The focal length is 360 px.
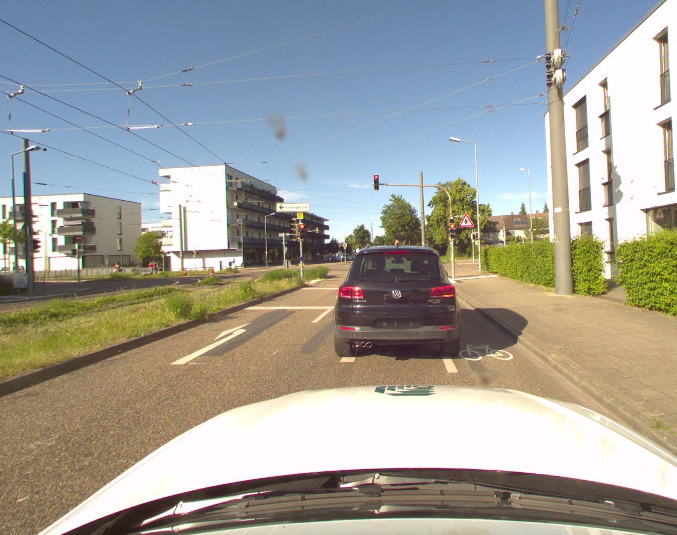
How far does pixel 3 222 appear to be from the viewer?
230 ft

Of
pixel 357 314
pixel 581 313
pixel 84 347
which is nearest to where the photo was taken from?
pixel 357 314

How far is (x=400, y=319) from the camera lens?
4.91 meters

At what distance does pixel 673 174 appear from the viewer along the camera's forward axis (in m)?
9.91

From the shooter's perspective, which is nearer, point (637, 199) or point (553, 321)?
point (553, 321)

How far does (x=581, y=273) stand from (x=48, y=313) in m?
15.1

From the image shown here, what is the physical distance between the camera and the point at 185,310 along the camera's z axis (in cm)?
877

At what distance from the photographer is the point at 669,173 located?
393 inches

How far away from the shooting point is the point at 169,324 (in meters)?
8.09

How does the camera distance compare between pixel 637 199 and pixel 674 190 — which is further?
pixel 637 199

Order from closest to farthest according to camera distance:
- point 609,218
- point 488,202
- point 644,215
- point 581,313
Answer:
1. point 581,313
2. point 644,215
3. point 609,218
4. point 488,202

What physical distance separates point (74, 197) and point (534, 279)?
74428mm

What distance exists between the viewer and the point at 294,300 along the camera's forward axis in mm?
12238

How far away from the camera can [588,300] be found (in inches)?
330

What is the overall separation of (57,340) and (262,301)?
535 cm

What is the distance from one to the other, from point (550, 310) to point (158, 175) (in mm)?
65775

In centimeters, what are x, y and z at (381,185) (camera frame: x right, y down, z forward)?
(251, -449, 1947)

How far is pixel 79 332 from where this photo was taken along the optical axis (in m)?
8.47

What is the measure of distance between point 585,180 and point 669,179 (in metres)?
5.29

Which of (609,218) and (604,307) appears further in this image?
(609,218)

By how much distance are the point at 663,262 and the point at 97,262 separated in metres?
78.5

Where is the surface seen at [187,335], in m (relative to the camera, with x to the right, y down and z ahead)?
(-2.72, 1.24, 7.44)

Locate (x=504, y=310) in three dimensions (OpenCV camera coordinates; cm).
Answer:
(398, 102, 808)
